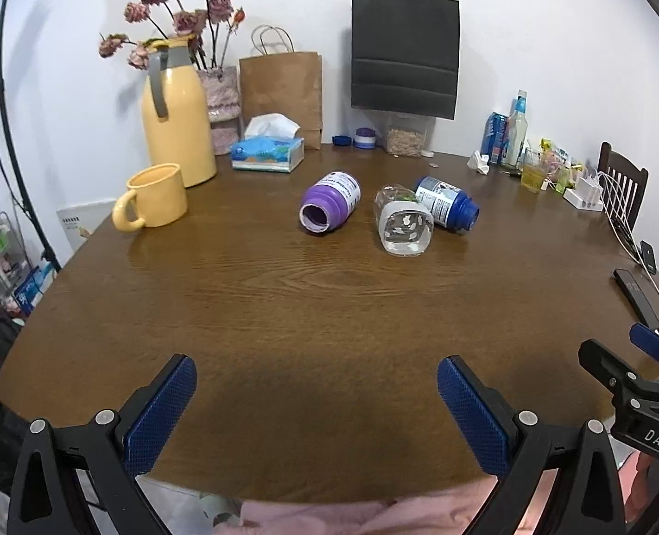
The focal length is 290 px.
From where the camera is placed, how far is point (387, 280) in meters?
0.314

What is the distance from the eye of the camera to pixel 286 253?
0.345m

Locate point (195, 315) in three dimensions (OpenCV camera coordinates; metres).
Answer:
(-0.134, 0.048, 0.263)

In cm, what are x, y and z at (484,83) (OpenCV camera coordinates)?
(45.8, -53.5, 61.2)

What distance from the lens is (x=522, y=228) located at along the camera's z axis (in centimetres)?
43.6

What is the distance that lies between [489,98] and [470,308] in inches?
28.68

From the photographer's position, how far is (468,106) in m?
0.666

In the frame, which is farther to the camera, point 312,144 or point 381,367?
point 312,144

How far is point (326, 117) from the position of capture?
707 millimetres

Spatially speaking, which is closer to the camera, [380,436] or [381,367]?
[380,436]

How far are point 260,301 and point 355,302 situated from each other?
0.315ft

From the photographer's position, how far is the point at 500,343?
0.246 m

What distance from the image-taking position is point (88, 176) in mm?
741

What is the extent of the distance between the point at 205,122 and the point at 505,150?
2.670ft

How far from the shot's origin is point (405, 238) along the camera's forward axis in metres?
0.347

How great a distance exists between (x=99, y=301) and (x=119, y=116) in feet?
2.466

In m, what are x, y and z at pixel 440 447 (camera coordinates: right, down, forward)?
(0.085, 0.134, 0.173)

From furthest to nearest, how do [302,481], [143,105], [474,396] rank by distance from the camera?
[143,105] → [302,481] → [474,396]

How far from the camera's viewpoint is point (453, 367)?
95 millimetres

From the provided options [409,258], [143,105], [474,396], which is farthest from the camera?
[143,105]

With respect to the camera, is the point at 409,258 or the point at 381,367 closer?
the point at 381,367

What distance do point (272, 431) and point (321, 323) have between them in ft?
0.365

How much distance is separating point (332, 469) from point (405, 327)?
0.148 metres
